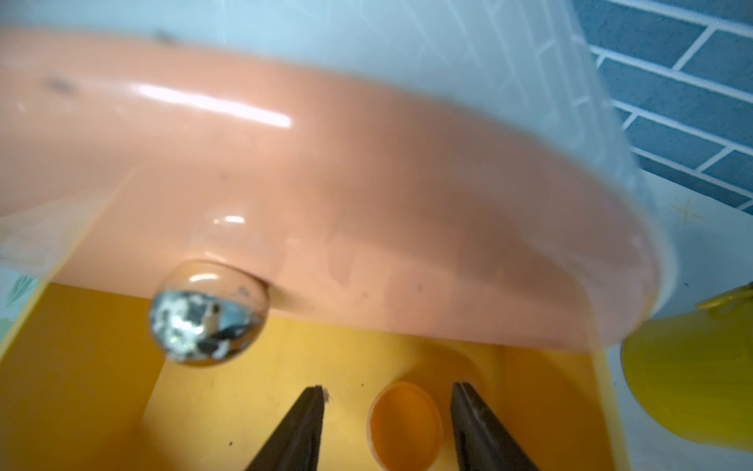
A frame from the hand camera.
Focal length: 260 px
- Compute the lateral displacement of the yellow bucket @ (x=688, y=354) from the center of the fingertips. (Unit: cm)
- 22.1cm right.
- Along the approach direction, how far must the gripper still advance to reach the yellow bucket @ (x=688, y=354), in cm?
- 7.6cm.
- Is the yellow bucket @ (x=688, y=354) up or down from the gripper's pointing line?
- Down.
